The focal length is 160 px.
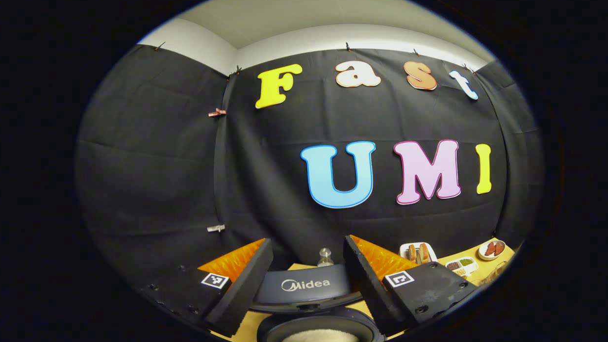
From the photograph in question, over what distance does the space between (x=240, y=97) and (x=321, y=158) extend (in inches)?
28.42

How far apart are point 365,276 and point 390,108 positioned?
75.9cm

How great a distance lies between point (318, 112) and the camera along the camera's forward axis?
70.8 cm

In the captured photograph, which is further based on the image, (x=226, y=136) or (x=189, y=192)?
(x=226, y=136)

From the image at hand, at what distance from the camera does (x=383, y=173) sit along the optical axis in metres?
0.59

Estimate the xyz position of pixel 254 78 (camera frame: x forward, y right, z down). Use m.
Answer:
(0.868, -0.346, -0.721)

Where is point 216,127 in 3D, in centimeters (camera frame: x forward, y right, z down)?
(80.1, -52.0, -29.7)

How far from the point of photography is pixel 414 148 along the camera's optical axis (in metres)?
0.55

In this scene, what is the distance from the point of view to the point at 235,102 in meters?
0.86

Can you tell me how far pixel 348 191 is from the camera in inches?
24.69

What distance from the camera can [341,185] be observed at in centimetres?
64.4

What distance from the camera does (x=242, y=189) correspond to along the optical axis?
2.478 ft

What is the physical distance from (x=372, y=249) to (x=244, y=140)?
0.80 m

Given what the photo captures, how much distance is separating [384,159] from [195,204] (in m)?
0.89

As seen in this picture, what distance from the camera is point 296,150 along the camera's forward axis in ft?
2.38

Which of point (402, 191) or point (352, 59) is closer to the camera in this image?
point (402, 191)

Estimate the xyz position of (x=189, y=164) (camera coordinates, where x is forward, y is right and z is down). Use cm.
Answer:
(61.3, -55.4, -4.0)

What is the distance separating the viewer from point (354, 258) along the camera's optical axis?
0.344 feet

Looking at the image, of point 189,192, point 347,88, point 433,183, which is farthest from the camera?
point 347,88

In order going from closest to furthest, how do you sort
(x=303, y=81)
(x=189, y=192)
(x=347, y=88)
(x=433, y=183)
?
1. (x=433, y=183)
2. (x=189, y=192)
3. (x=347, y=88)
4. (x=303, y=81)

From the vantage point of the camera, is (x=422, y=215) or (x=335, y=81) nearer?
(x=422, y=215)

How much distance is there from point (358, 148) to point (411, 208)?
0.38m

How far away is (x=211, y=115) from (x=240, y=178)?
0.47 m
